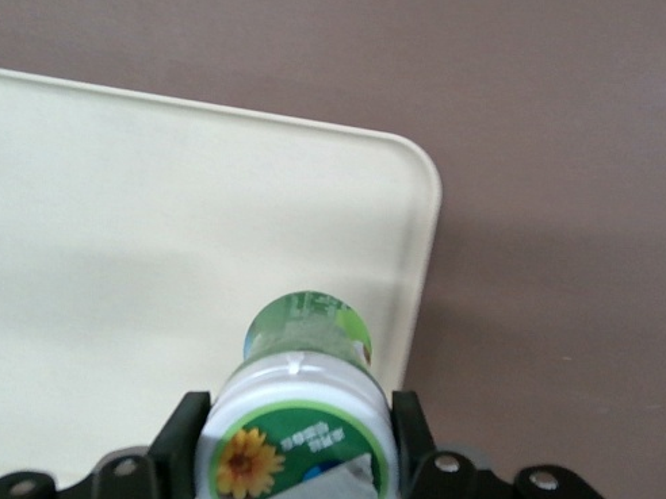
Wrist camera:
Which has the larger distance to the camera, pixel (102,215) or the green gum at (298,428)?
Pixel (102,215), by depth.
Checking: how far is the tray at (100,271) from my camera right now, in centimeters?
I'd estimate 31.2 cm.
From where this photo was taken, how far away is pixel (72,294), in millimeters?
Its depth is about 315 mm.
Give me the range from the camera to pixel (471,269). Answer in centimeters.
Close to 31.8 cm.
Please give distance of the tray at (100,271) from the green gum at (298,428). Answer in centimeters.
22.4 cm or so.
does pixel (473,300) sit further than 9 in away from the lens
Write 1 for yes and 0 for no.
1
